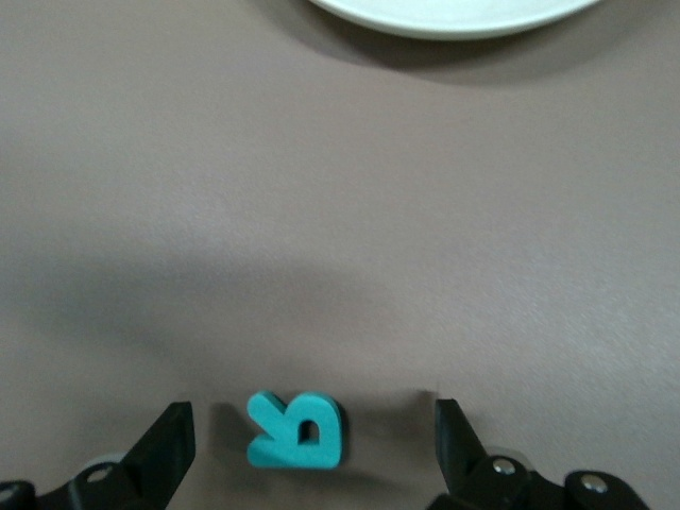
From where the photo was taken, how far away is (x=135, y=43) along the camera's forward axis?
18.2cm

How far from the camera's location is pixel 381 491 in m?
0.15

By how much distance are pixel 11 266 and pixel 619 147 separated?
0.26 m

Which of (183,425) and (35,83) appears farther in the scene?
(35,83)

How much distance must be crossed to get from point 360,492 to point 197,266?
4.26 inches

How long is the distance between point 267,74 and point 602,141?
13.9 cm

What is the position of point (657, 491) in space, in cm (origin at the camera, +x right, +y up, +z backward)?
(11.1, -8.3, -14.5)

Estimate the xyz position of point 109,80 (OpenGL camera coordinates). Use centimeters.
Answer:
(-10.3, 7.9, -18.1)

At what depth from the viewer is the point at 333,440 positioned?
0.488 ft

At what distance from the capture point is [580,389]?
0.494ft

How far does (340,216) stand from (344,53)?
7.0cm

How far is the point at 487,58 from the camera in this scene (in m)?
0.17

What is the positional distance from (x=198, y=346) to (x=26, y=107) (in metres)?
0.14

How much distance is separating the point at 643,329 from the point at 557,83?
101mm

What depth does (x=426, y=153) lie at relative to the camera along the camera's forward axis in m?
0.17

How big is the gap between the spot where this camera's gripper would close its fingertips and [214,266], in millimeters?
70

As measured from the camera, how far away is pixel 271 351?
6.36 inches

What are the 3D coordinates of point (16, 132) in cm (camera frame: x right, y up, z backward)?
(-14.6, 5.6, -18.2)

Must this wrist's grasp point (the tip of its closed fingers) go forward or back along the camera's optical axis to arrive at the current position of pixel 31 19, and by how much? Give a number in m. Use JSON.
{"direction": "forward", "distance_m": 0.024}

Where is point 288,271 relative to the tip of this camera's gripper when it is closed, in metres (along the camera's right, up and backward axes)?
(-0.011, 0.054, -0.001)

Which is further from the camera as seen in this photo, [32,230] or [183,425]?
[32,230]

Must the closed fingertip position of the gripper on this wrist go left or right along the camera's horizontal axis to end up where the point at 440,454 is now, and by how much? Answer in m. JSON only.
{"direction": "right", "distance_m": 0.045}

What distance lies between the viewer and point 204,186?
6.75 inches

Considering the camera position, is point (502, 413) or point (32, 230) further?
point (32, 230)

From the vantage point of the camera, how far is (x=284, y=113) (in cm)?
17.2
